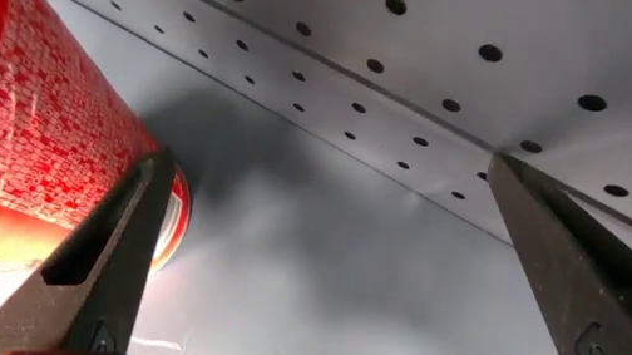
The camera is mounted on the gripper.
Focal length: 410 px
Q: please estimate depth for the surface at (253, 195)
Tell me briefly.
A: The z-distance from the camera to the surface at (253, 195) is 201 millimeters.
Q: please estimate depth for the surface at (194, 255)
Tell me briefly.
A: The z-distance from the camera to the surface at (194, 255) is 193 millimeters.
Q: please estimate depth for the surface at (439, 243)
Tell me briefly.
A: The z-distance from the camera to the surface at (439, 243) is 199 millimeters.
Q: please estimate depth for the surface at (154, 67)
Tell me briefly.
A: The z-distance from the camera to the surface at (154, 67) is 218 millimeters.
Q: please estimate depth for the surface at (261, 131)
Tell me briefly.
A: The z-distance from the camera to the surface at (261, 131) is 209 millimeters.
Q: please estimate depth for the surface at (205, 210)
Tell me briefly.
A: The z-distance from the camera to the surface at (205, 210) is 199 millimeters.
